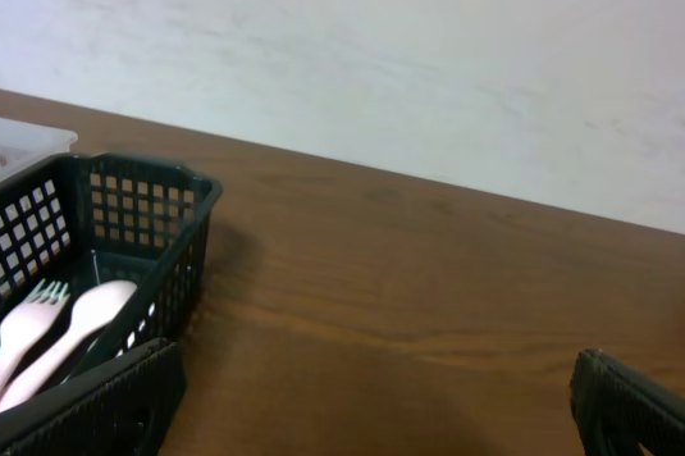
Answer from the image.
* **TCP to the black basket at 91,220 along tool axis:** 23.0 cm
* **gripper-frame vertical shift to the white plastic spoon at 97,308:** down by 9.9 cm
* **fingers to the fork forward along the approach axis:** 13.7 cm
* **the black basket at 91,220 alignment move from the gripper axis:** left by 22.9 cm, down by 6.4 cm
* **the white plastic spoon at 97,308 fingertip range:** 26.9 cm
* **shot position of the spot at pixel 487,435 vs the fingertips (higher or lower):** lower
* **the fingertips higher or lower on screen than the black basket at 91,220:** lower
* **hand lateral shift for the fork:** left by 21.9 cm
